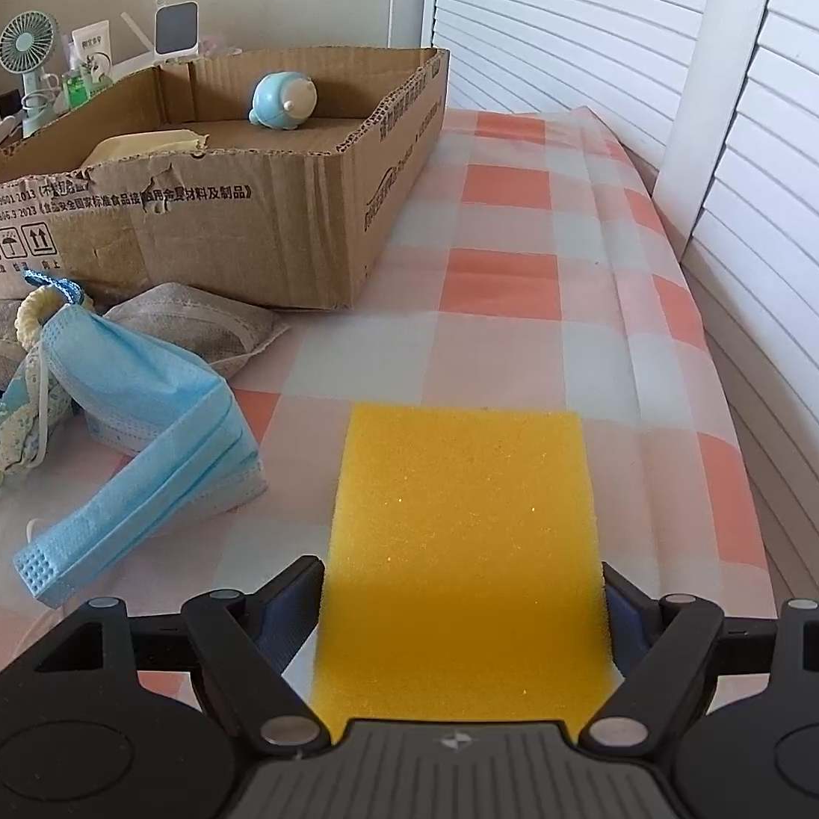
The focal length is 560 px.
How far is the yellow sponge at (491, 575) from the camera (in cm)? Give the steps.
Physical span ≈ 6.5 cm
Edges: (326, 568), (603, 580)
Span in the image = √((603 - 326)² + (580 - 568)²) = 277 px
Depth = focal length × physical span / span in the image = 560 × 6.5 / 277 = 13.1 cm
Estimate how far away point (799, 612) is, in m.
0.083
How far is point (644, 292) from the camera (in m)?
0.261
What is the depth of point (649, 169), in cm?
41.2
